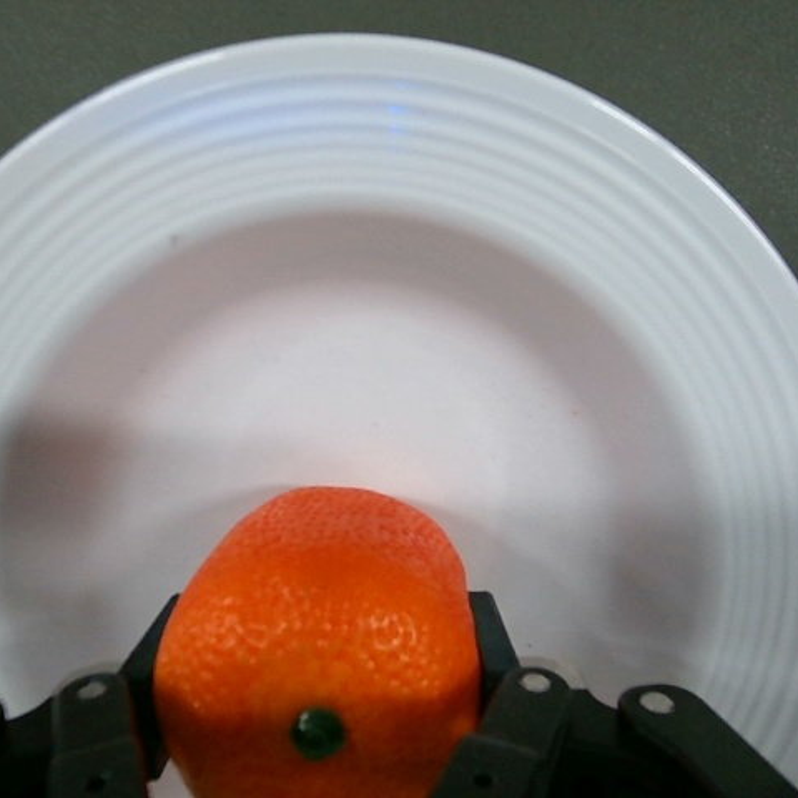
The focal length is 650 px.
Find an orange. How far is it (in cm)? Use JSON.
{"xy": [320, 664], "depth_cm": 10.9}
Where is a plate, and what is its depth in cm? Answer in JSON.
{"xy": [399, 266], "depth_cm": 14.7}
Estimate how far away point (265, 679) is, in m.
0.109
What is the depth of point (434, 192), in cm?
13.2
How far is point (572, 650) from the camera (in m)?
0.162
